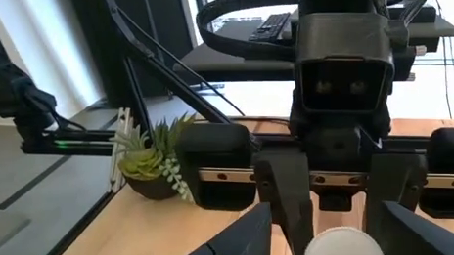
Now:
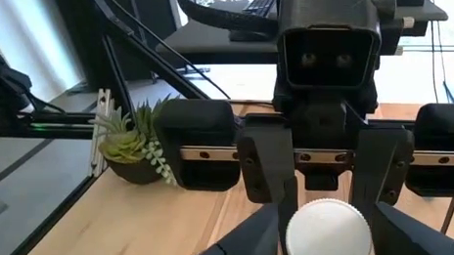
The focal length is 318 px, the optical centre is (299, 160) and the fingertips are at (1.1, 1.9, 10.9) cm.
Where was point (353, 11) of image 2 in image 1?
[367, 42]
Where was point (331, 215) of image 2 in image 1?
[347, 243]
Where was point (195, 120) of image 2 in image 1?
[214, 144]
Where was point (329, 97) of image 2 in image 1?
[343, 122]
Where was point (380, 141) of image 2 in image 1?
[392, 165]
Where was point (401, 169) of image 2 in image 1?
[415, 192]
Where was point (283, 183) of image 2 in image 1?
[299, 206]
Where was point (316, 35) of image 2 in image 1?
[331, 65]
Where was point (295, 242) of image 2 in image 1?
out of view
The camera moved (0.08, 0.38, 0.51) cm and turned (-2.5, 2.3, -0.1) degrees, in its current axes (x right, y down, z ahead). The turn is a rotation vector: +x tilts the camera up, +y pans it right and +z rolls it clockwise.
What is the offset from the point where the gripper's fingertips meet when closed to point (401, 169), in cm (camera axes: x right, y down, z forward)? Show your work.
Same point in image 1: (415, 192)
Lens distortion: small
With the camera's turn undone = (415, 192) rotated by (2.5, -2.3, 0.1) degrees = (400, 178)
Shift in y = 178 - 169 = 9 px, too small to triangulate
Depth by eye ~ 17.1 cm
Right of the camera = (x - centre x) * depth / focal length = (401 - 299) * 17.1 / 318 = 5.5 cm
Down from the camera = (y - centre y) * depth / focal length = (169 - 160) * 17.1 / 318 = 0.5 cm
From the fingertips = (right, down, depth) - fingertips = (5.5, 0.5, 17.1) - (1.1, 1.9, 10.9) = (4.4, -1.4, 6.2) cm
Is that point where the fingertips would close? no
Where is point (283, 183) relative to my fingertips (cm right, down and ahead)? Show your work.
Same point in image 1: (299, 206)
Lens distortion: small
With the camera's turn undone = (299, 206) rotated by (2.5, -2.3, 0.1) degrees = (286, 192)
Shift in y = 192 - 183 = 9 px, too small to triangulate
Depth by eye ~ 16.2 cm
Right of the camera = (x - centre x) * depth / focal length = (283 - 299) * 16.2 / 318 = -0.8 cm
Down from the camera = (y - centre y) * depth / focal length = (183 - 160) * 16.2 / 318 = 1.2 cm
From the fingertips = (right, down, depth) - fingertips = (-0.8, 1.2, 16.2) - (1.1, 1.9, 10.9) = (-1.9, -0.7, 5.3) cm
Is that point where the fingertips would close? no
